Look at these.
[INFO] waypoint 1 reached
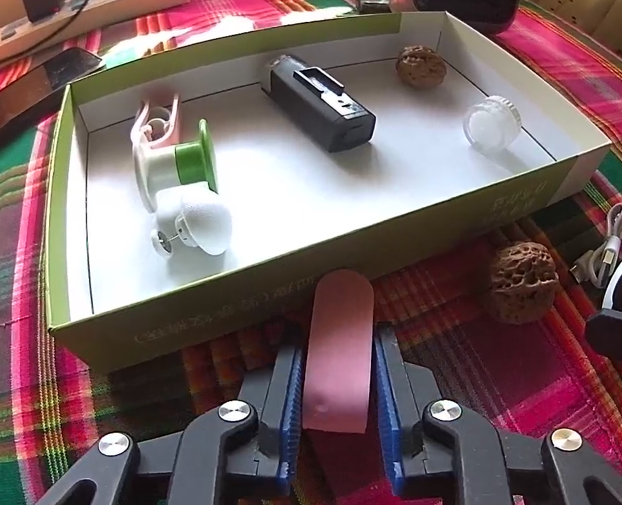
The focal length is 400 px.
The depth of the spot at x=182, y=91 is 20.0 centimeters.
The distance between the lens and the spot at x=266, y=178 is 17.3 centimeters.
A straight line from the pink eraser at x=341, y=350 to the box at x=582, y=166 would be 14.0 centimeters long.
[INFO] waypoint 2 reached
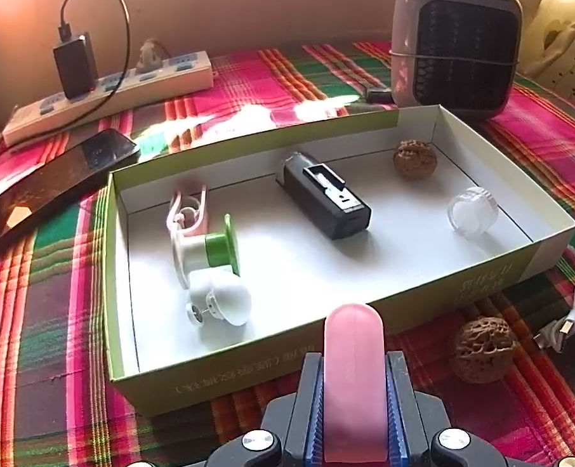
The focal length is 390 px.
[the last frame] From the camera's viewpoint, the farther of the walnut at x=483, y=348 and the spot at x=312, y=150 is the spot at x=312, y=150.
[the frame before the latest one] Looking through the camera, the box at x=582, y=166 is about 14.9 centimeters away.
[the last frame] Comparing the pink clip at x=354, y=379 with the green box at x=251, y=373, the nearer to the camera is the pink clip.
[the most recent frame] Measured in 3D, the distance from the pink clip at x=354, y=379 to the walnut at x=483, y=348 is 7.3 centimeters.
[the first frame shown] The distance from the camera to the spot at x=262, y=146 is 18.5 centimeters.
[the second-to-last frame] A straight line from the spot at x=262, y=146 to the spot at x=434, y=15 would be 15.2 centimeters long.
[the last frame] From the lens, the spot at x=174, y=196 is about 23.2 centimeters away.
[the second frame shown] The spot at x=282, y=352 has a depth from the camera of 14.7 centimeters.
